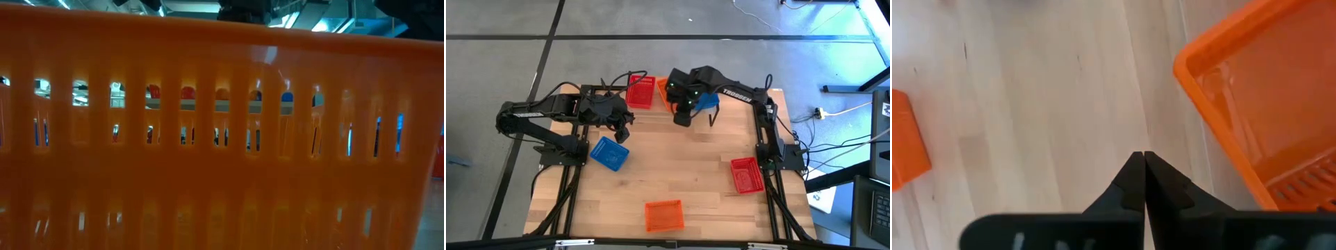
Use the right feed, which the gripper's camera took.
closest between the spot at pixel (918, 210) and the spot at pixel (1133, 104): the spot at pixel (1133, 104)
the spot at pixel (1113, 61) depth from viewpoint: 31.6 cm
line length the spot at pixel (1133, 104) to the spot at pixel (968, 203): 29.9 cm
